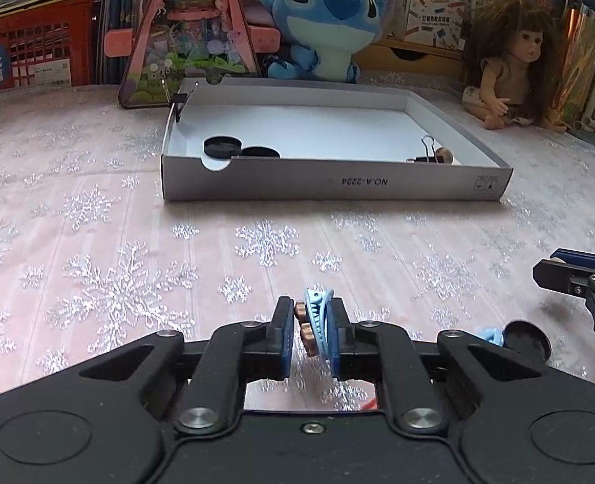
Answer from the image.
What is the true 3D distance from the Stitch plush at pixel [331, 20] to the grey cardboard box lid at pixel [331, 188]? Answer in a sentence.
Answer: The real-world distance between the Stitch plush at pixel [331, 20] and the grey cardboard box lid at pixel [331, 188] is approximately 10.5in.
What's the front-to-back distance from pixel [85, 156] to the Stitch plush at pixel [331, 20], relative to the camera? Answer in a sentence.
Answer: Taking pixel [85, 156] as the reference, the Stitch plush at pixel [331, 20] is farther away by 4.5in.
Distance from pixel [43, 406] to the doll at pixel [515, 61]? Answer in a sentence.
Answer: A straight line from the doll at pixel [515, 61] to pixel [43, 406] would be 27.3in long.
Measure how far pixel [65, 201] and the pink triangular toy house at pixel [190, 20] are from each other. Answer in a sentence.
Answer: A string stretched from pixel [65, 201] to the pink triangular toy house at pixel [190, 20] would measure 10.9in.
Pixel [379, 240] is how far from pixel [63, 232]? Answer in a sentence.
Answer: Measured point to point, pixel [63, 232] and pixel [379, 240] are 8.4in apart.
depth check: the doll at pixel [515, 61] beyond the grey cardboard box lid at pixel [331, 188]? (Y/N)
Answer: Y
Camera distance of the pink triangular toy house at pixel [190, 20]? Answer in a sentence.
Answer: The pink triangular toy house at pixel [190, 20] lies at roughly 15.3in from the camera.
